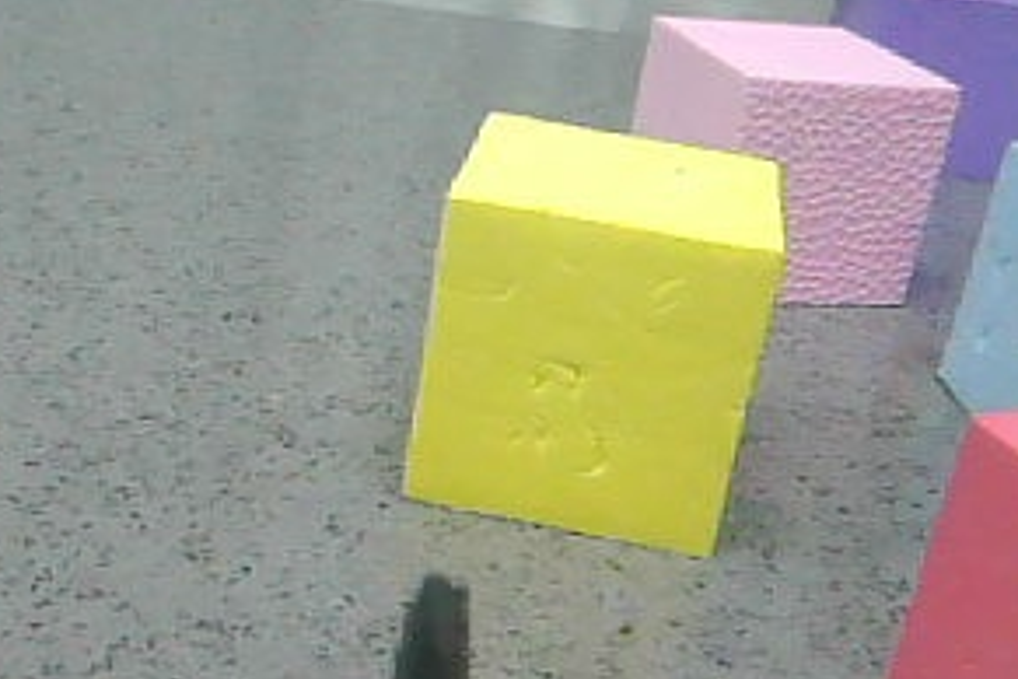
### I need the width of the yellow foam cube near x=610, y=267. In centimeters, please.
5.8 centimeters.

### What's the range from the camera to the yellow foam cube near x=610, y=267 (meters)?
0.300 meters.

